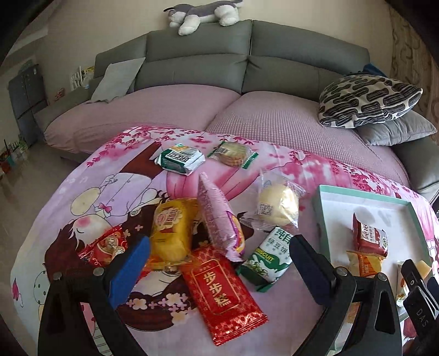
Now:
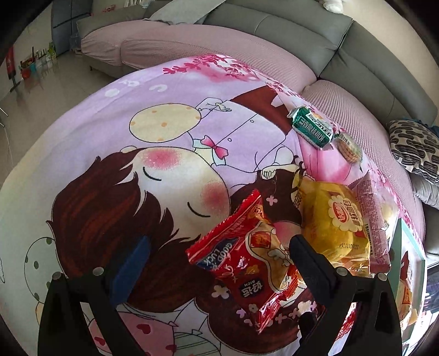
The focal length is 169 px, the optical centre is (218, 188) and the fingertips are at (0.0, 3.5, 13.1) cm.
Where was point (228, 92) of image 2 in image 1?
[120, 165]
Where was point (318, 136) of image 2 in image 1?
[178, 166]
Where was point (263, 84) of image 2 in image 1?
[151, 142]
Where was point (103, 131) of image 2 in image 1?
[61, 214]
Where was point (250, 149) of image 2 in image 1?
[124, 201]
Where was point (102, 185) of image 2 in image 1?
[63, 240]
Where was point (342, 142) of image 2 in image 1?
[220, 154]
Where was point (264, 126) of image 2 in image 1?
[136, 181]
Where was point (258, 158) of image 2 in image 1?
[128, 205]
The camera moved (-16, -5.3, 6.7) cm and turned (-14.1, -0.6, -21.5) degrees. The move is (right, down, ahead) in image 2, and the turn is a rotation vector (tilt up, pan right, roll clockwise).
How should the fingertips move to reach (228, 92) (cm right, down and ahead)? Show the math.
Same point in image 1: (120, 165)
Lens distortion: too large to triangulate
Depth by eye ≈ 19.6 cm
Right of the camera ≈ 1.2 cm
Down from the camera ≈ -12.7 cm
Offset = (right, down, depth) - fingertips = (1.2, -12.7, 19.6) - (0.0, 3.5, 13.1) = (1.2, -16.2, 6.5) cm
Between the fingers? no
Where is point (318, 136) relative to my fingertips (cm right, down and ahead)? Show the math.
Same point in image 1: (178, 166)
Lens distortion: too large to triangulate
Depth by eye ≈ 17.9 cm
Right of the camera ≈ 12.6 cm
Down from the camera ≈ -6.6 cm
Offset = (right, down, depth) - fingertips = (12.6, -6.6, 17.9) - (0.0, 3.5, 13.1) = (12.6, -10.1, 4.8) cm
Between the fingers? no
